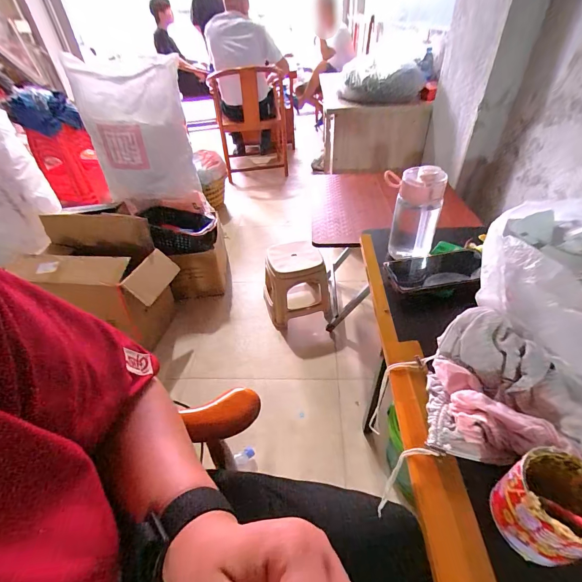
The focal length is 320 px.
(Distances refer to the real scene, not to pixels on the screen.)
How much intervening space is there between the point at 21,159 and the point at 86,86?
564mm

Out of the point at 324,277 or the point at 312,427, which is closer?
the point at 312,427

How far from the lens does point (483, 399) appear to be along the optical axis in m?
0.31

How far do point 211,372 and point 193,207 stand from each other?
87.0 centimetres

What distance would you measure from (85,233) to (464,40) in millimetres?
1665

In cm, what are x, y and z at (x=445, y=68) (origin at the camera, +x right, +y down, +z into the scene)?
(62.2, -89.5, 124.4)

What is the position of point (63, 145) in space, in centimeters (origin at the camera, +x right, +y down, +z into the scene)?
(-148.9, -95.3, 209.1)

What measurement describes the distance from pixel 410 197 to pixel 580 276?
233mm

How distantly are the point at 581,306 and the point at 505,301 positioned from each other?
0.07 m

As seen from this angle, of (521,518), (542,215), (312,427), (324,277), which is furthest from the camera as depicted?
(324,277)

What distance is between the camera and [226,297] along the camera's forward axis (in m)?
1.61

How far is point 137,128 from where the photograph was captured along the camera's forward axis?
4.525ft

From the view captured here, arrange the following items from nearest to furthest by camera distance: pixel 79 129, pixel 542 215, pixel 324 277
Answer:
1. pixel 542 215
2. pixel 324 277
3. pixel 79 129

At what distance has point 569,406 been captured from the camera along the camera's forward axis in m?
0.29

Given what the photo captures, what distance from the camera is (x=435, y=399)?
351mm

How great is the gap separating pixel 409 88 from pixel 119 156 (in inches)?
61.57

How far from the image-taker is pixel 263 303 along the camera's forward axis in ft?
5.17

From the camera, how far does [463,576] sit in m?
0.26

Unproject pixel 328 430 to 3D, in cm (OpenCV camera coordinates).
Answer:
(12.9, 47.6, 108.6)

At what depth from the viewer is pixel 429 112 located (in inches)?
58.54

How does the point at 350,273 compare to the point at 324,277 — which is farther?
the point at 350,273

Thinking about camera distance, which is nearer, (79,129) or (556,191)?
(556,191)

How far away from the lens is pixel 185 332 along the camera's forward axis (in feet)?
4.75
